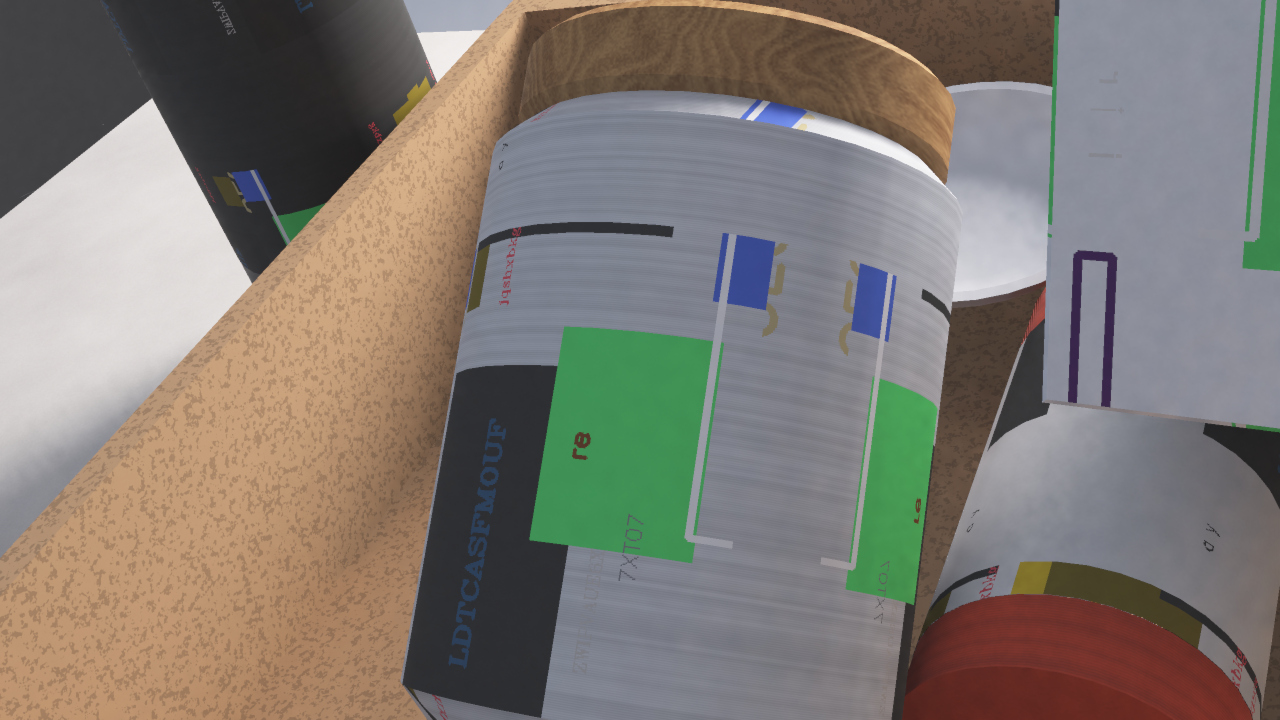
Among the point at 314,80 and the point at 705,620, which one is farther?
the point at 314,80

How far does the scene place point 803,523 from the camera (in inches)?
8.58

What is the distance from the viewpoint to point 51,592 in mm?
310

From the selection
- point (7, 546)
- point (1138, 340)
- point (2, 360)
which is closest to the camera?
point (1138, 340)

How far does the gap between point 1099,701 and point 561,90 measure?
12.5cm

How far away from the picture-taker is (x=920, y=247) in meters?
0.235

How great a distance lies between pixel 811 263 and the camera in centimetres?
22.3

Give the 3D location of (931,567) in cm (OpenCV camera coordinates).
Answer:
(6.3, 4.5, 33.2)

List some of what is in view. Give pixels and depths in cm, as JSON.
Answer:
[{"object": "jar", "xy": [694, 379], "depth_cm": 21.8}]

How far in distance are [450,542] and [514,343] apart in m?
0.032

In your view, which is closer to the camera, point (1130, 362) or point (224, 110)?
point (1130, 362)

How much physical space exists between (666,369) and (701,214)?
2.3 centimetres

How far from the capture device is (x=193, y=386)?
34.2 cm

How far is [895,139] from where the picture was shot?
0.239 metres

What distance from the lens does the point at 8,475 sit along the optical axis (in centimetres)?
48.1

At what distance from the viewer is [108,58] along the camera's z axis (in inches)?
66.31

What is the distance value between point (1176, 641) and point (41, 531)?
218mm

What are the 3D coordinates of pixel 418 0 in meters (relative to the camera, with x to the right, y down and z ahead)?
(-0.405, -0.657, 2.803)
